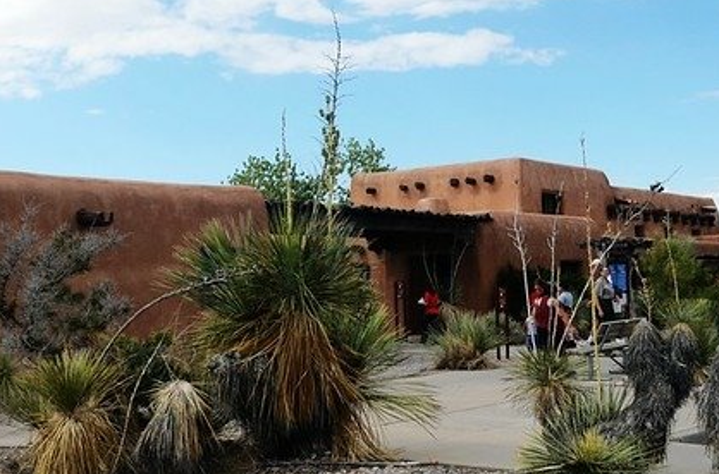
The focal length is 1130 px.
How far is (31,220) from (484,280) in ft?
42.3

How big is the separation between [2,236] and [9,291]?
0.76 m

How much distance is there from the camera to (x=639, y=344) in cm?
709

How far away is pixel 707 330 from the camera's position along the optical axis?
805cm

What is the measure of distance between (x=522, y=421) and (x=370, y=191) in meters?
24.1

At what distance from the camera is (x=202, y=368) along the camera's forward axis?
27.2ft

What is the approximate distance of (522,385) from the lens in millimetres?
7853

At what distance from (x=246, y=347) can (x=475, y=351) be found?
30.5 ft

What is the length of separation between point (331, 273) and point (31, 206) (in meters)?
7.20

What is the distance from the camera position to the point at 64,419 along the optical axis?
25.1 feet

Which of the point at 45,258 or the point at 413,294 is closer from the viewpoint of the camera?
the point at 45,258

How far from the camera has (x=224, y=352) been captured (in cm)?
853

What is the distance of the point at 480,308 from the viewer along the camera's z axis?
25235 mm

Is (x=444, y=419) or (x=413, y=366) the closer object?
(x=444, y=419)

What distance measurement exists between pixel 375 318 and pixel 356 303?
210 mm

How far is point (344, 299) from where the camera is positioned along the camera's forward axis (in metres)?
8.73

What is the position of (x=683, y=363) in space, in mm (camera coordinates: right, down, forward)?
(1961, 770, 7099)

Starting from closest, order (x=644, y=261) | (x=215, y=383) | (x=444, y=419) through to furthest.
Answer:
(x=215, y=383) < (x=444, y=419) < (x=644, y=261)

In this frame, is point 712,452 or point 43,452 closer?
point 712,452

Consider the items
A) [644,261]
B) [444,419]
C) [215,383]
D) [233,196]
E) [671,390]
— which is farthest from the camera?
[644,261]

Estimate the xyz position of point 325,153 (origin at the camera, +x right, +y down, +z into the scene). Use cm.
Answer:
(-26, -64, 867)

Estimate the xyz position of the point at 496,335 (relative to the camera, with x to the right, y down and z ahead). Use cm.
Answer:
(219, 160, 1856)

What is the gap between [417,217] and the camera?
2249cm
